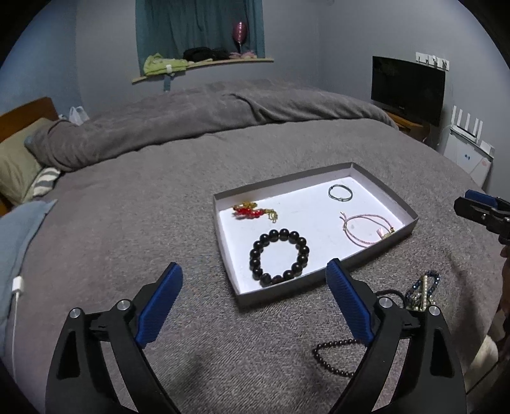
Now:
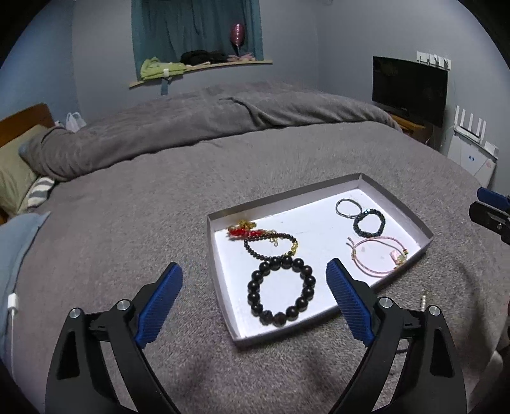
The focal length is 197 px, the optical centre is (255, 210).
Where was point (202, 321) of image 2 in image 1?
[208, 286]
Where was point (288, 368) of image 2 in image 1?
[285, 325]
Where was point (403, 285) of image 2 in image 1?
[389, 258]
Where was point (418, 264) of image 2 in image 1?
[404, 242]
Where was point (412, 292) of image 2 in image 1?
[398, 265]
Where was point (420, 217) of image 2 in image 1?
[408, 203]
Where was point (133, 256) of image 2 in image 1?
[143, 233]
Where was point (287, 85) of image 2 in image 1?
[288, 82]
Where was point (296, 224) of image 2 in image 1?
[292, 205]
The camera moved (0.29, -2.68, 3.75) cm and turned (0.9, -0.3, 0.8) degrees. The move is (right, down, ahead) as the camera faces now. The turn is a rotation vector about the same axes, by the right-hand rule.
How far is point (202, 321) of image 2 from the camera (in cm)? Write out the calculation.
In image 1: (208, 286)
Lens distortion: too large to triangulate
Depth by eye ≈ 19.2 cm
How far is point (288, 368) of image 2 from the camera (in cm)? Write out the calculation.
In image 1: (285, 325)
Lens distortion: too large to triangulate
Depth by eye ≈ 14.0 cm
